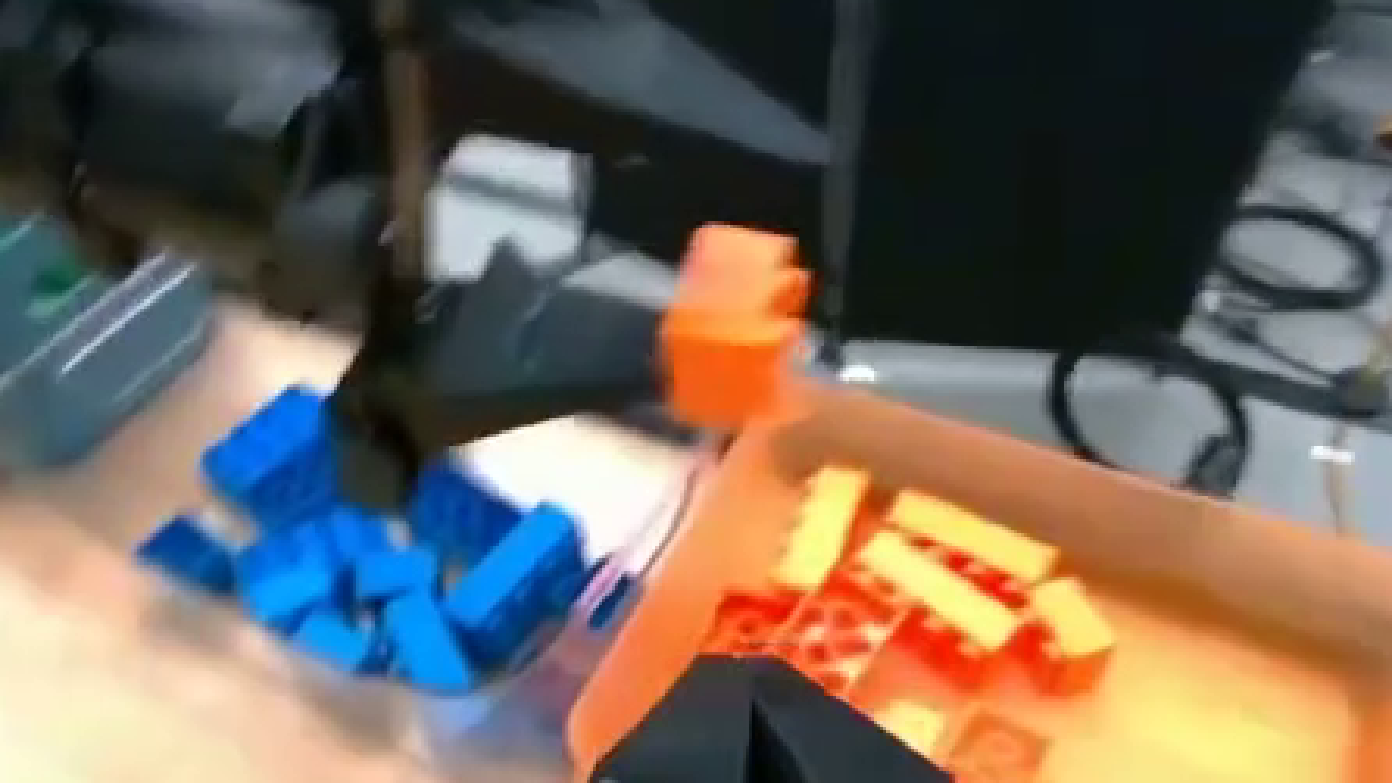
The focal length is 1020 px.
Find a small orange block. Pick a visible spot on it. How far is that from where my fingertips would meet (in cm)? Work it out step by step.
Where the fingertips would meet: at (752, 687), depth ≈ 10.9 cm
Small orange block: at (1075, 634), depth ≈ 37.1 cm
Ahead = object depth - fingertip depth = 37.1 - 10.9 = 26.2 cm
Right of the fingertips ≈ 14.4 cm
Down from the fingertips ≈ 2.6 cm
Distance = √(ahead² + right² + down²) = √(26.2² + 14.4² + 2.6²) = 30.0 cm
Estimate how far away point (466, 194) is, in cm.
207.8
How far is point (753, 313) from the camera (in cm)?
22.5
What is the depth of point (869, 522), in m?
0.419
